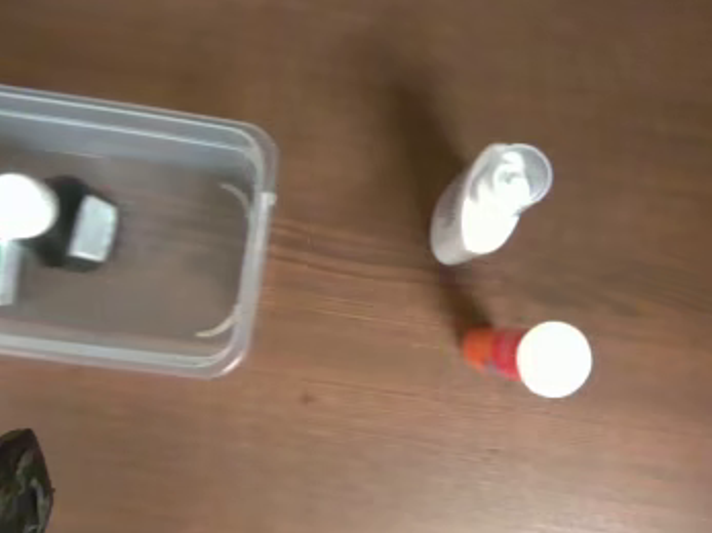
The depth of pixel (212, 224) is 444 millimetres.
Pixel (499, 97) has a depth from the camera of 465 millimetres.
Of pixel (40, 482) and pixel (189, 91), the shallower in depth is pixel (40, 482).
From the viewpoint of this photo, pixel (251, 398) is 437 millimetres away.
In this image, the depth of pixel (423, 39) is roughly 466 millimetres.
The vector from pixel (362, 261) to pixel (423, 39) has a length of 165 millimetres.
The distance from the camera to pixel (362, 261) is 449 millimetres.
